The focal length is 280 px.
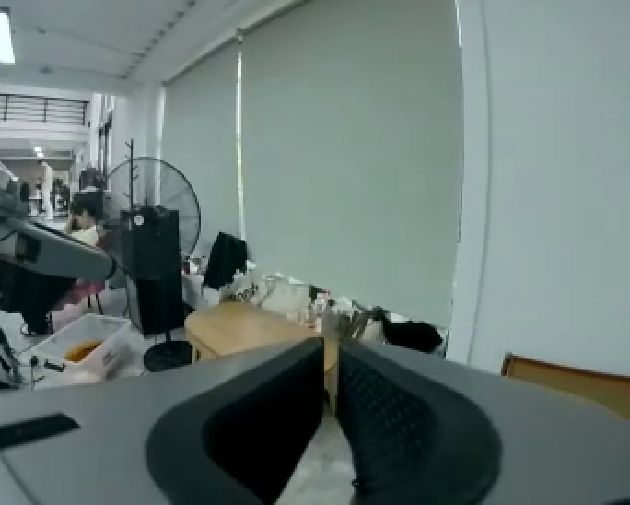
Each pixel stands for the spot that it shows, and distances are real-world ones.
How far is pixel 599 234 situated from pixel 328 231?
133.6 cm

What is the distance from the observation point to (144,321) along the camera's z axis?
2.15m

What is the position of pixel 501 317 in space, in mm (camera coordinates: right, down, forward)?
(761, 291, 1003)

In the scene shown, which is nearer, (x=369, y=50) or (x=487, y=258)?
(x=487, y=258)

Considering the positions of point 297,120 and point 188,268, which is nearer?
point 297,120

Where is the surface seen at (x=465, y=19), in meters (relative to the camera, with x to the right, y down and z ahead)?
(0.654, -1.018, 0.862)

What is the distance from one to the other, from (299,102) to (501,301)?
161.5 centimetres

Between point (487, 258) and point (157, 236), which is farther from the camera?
point (157, 236)

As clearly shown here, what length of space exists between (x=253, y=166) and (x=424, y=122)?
1.29 m

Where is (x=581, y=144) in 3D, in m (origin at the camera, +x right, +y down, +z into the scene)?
(0.974, -0.367, 0.705)

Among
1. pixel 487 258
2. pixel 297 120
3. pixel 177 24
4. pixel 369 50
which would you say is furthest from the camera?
pixel 177 24

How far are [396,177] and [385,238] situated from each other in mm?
326

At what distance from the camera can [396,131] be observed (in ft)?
4.26

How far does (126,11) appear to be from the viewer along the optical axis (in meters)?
1.91

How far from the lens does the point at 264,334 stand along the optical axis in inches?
61.55

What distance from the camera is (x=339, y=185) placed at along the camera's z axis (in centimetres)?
156.2

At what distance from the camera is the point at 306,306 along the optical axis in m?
1.79

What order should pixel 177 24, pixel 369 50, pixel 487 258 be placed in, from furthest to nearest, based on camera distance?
pixel 177 24
pixel 369 50
pixel 487 258

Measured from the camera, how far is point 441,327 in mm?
1300

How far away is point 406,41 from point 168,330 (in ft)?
8.67

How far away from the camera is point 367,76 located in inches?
52.60

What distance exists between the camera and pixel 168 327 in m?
2.20

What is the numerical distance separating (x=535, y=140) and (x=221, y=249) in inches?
84.08
